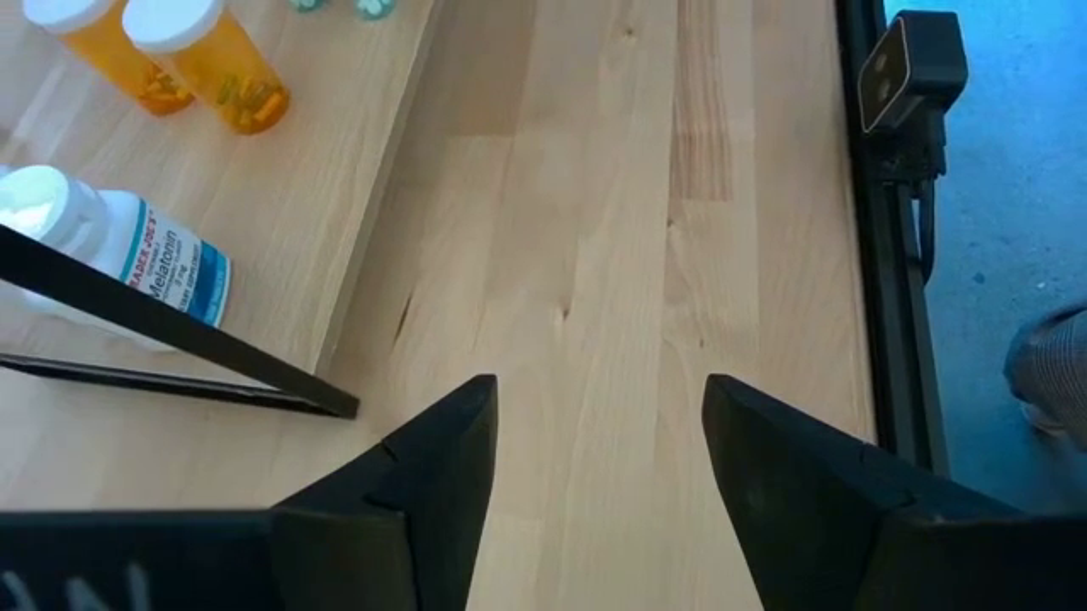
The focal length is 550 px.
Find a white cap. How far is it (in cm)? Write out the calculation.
Position in the image: (182, 28)
Edge pixels: (124, 27), (211, 27)
Size in the image = 211 - 124 = 87 px
Actual size: about 4.1 cm
Distance from the camera = focal length * actual size / size in the image = 550 * 4.1 / 87 = 25.9 cm
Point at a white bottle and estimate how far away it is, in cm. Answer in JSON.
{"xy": [99, 226], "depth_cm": 20.0}
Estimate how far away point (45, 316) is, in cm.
27.3
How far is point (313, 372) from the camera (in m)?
0.24
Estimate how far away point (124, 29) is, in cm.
27.1
